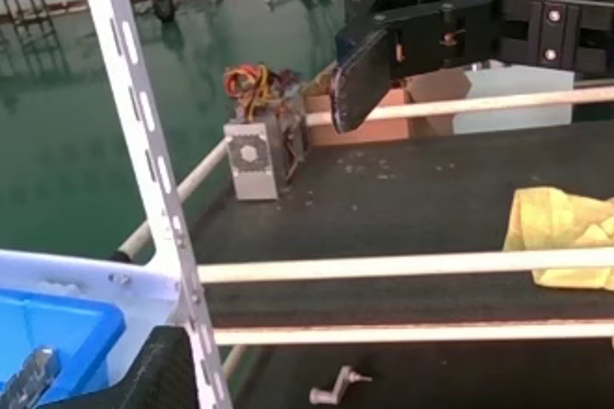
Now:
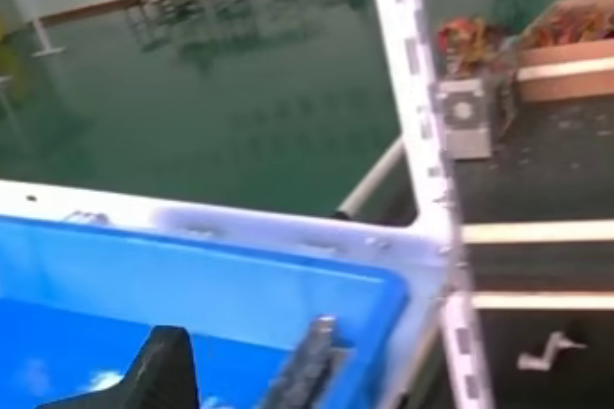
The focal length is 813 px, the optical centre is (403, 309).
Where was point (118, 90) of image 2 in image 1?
out of view
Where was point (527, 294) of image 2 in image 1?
[301, 329]
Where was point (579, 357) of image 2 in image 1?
[367, 390]
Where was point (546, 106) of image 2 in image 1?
[333, 151]
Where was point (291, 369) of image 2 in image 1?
[4, 399]
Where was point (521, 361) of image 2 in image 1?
[312, 396]
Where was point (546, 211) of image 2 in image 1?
[325, 249]
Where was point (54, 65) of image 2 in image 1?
out of view
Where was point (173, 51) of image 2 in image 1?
out of view
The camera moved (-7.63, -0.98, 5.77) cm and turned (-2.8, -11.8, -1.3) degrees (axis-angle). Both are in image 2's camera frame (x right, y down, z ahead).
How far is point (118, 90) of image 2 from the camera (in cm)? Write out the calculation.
Match in image 1: out of view, so can't triangulate
Depth ≈ 534.6 cm
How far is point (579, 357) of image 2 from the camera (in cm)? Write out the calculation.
Match in image 1: (367, 390)
Lens distortion: small
With the camera's turn undone = (367, 390) rotated by (2.8, 11.8, 1.3) degrees = (534, 352)
Parallax in x = 534 − 579 = -45 px
Pixels from centre = 534 − 403 = 131 px
Depth = (focal length × move right − pixels from centre × move ahead) ÷ parallax = (813 × (-7.63) − 131 × 5.77) ÷ (-45) = (-6203.19 − 755.87) ÷ (-45) = -6959.06 ÷ (-45) = 154.6 cm
